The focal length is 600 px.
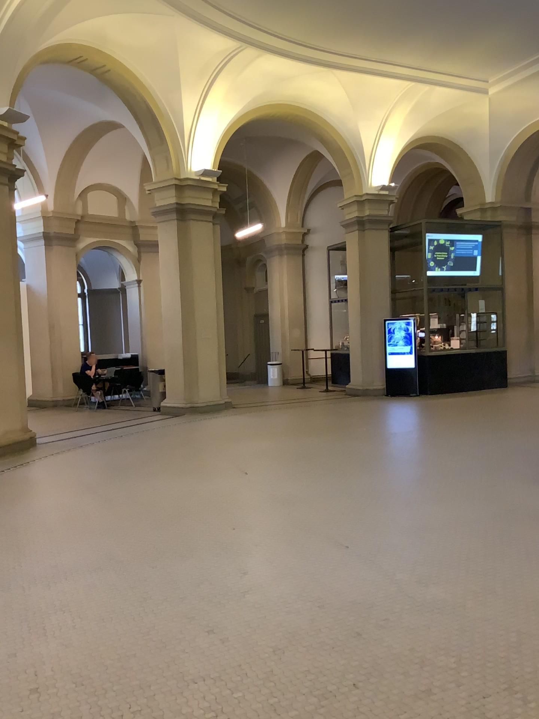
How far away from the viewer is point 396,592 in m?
3.59

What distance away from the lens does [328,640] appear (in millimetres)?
3082

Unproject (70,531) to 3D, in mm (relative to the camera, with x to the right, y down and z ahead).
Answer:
(-1621, 1465, 4883)

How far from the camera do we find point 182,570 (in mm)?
4023

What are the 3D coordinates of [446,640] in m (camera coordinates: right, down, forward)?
(0.90, 1.46, 3.02)

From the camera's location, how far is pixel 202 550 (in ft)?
14.3

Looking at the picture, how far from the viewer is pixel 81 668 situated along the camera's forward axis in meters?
2.90

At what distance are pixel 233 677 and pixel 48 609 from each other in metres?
1.34

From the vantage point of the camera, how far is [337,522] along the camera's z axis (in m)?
4.90

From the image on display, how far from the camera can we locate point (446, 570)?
3885mm

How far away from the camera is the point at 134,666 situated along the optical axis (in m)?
2.92

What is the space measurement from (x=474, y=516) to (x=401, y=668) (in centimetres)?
233

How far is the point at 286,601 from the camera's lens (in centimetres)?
353

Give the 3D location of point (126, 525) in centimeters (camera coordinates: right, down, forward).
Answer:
(-119, 145, 498)
